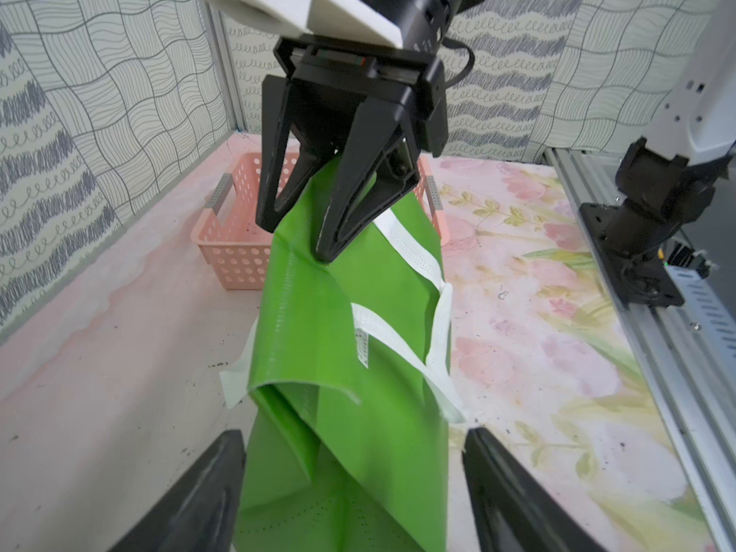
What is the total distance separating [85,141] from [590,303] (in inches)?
28.48

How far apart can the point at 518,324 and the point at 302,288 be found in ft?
1.092

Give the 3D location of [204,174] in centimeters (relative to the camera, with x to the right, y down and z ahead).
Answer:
(-31.9, -18.6, 59.6)

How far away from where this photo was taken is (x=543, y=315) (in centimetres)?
40.1

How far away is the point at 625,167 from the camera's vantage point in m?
0.401

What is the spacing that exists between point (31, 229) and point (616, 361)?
2.369 feet

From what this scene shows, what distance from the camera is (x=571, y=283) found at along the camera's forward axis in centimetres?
43.8

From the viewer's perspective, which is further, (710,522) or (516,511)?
(710,522)

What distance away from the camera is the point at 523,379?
0.344 m

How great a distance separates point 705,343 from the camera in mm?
379

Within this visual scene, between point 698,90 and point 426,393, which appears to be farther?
point 698,90

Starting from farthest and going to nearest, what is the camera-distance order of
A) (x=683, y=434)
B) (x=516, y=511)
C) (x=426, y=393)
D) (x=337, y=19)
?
(x=683, y=434)
(x=426, y=393)
(x=337, y=19)
(x=516, y=511)

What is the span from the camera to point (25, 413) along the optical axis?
0.296 meters

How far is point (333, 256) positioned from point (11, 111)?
46.9 centimetres

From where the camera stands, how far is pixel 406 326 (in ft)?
0.682

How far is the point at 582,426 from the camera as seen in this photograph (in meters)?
0.315

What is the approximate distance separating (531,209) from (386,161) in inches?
18.07

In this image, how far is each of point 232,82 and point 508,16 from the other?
0.588 meters

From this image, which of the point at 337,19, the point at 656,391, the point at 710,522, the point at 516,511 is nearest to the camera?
the point at 516,511

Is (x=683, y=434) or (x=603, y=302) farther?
(x=603, y=302)

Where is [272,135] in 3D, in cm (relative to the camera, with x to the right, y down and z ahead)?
(-5.4, -7.4, 17.2)

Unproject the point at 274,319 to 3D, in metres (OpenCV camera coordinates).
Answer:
(-0.033, 0.014, 0.109)

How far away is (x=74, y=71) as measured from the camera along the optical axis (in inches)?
15.81
